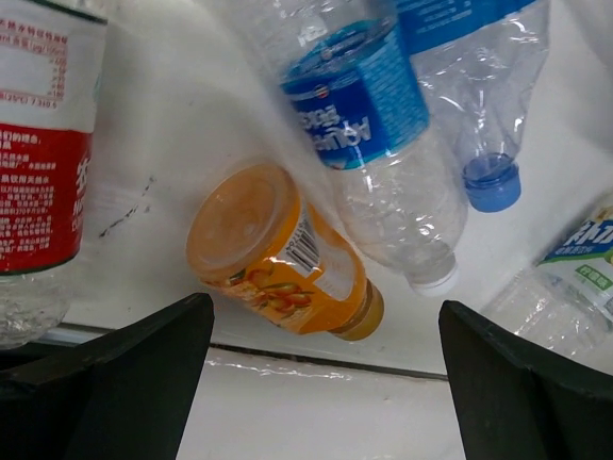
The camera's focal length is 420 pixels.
Query: Going to the white cap seen at (438, 288) and then back again, does the gripper move leftward first, in the camera's view?
Result: No.
Query: Which border of the frame, left or right, lies nearest the white cap seen at (438, 288)?
Result: Right.
